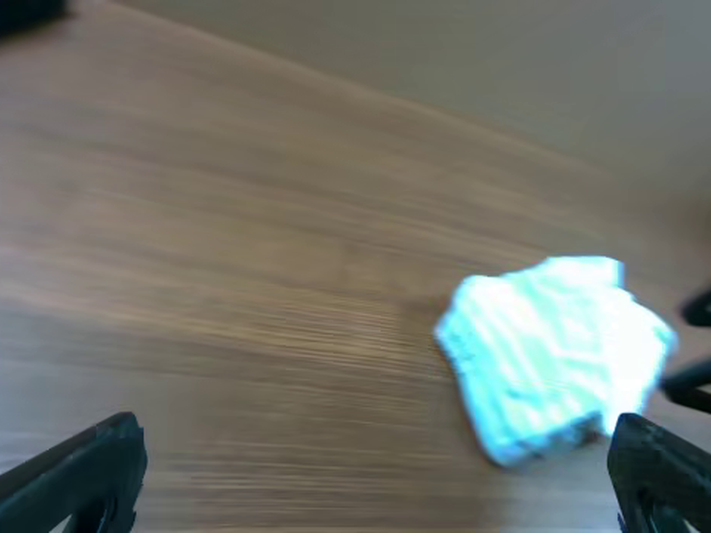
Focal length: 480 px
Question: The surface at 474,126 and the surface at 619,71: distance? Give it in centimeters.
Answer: about 17.6 cm

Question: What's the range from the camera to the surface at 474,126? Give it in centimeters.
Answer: about 58.0 cm

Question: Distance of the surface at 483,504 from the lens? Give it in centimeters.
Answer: about 23.0 cm

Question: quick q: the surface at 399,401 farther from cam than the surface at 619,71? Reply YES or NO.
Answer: NO

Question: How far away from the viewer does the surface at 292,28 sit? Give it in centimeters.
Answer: about 50.3 cm

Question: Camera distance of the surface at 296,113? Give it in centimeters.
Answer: about 44.8 cm

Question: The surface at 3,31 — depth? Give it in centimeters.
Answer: about 37.5 cm

